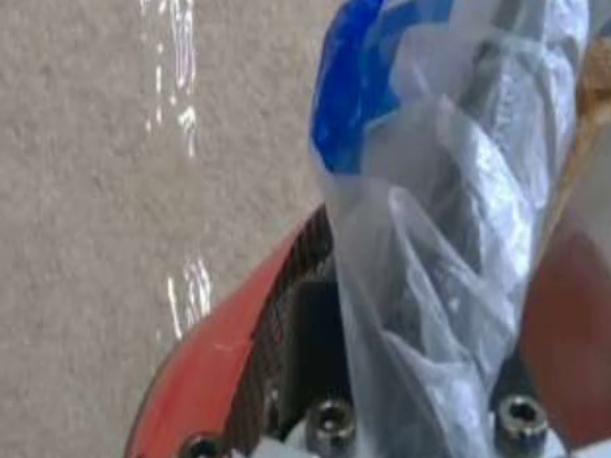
With the spot at pixel (4, 259) set to zero depth, the spot at pixel (289, 182) sits at 10.6 centimetres.
From the spot at pixel (95, 185) to the spot at pixel (140, 274) it is 5.4 centimetres.
From the look of it, the spot at pixel (140, 274) is 43.2 centimetres from the camera.
distance from the spot at pixel (55, 249) to the spot at pixel (4, 259) is roughly 3.0 centimetres
